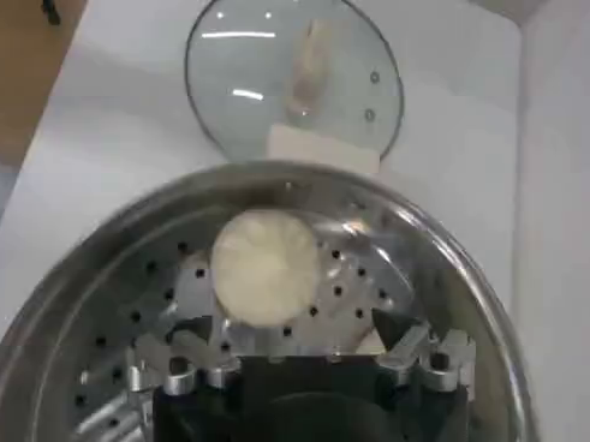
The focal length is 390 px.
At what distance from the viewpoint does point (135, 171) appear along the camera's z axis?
0.43 metres

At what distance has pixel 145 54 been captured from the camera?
465 mm

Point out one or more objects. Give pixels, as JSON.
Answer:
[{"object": "glass lid", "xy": [292, 77]}, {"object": "steamer", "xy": [70, 300]}]

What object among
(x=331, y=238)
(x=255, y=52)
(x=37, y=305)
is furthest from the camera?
(x=255, y=52)

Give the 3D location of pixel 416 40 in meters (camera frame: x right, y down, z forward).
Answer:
(0.176, -0.263, 0.581)

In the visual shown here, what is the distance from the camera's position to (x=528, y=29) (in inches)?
25.03

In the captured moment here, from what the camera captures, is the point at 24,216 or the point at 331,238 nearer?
the point at 331,238

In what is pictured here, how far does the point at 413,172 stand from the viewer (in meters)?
0.52

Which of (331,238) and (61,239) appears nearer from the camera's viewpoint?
(331,238)

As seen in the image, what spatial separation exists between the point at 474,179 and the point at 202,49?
15.60 inches

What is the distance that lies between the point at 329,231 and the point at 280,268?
74 mm

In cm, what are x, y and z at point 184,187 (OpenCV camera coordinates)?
(-5.9, -1.7, 20.5)

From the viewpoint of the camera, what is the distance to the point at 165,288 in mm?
259

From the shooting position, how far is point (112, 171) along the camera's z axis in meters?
0.42

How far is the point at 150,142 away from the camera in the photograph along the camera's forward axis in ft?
1.44

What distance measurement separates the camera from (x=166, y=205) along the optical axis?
0.714ft

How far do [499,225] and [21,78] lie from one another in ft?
3.88

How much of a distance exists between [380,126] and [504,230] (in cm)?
21.9
